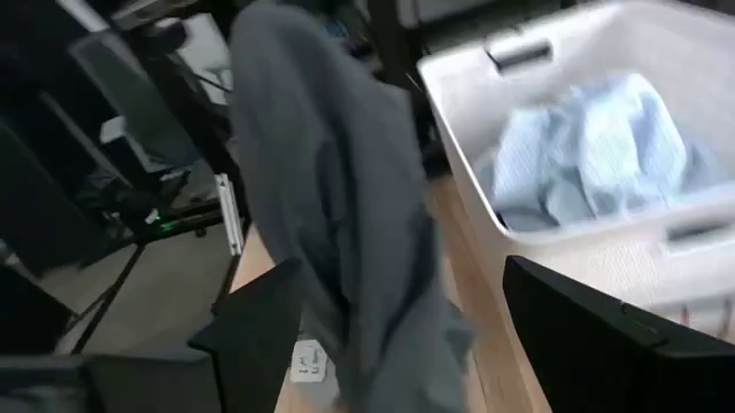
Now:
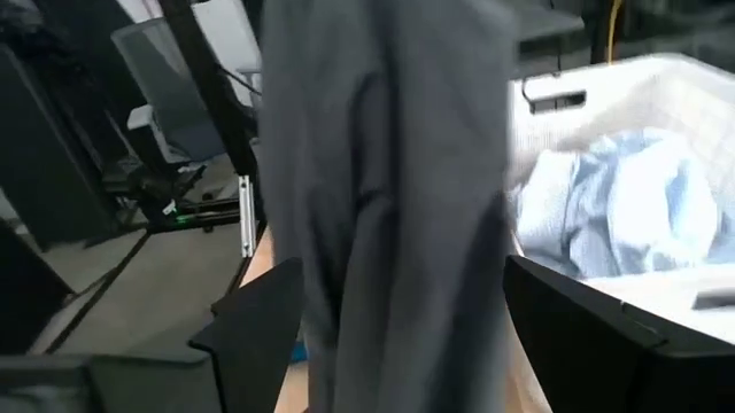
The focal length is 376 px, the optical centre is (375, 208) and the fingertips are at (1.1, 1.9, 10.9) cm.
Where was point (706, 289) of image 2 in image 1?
[678, 222]
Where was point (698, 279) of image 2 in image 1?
[669, 213]
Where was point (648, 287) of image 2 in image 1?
[618, 227]
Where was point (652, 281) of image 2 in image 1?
[626, 222]
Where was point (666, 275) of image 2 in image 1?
[639, 216]
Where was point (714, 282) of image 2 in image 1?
[685, 214]
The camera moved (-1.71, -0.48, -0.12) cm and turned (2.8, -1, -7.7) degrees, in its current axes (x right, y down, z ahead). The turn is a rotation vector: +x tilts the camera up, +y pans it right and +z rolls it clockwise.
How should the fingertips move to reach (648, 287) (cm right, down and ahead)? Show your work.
Same point in image 1: (618, 227)
Lens distortion: small
With the camera's turn undone = (618, 227) rotated by (-2.8, 1, 7.7) degrees = (623, 279)
Shift in x = 623 - 648 = -25 px
Pixels from centre = 623 - 375 = 248 px
Depth = (focal length * move right - pixels from centre * move ahead) / shift = (376 * (-1.71) - 248 * (-0.12)) / (-25) = (-642.96 - (-29.76)) / (-25) = -613.2 / (-25) = 24.5 cm
Right of the camera: about 18.0 cm
Down from the camera: about 5.2 cm
Offset = (right, down, depth) - fingertips = (18.0, 5.2, 24.5) - (1.1, 1.9, 10.9) = (16.9, 3.3, 13.6) cm
Is that point where the fingertips would close? no
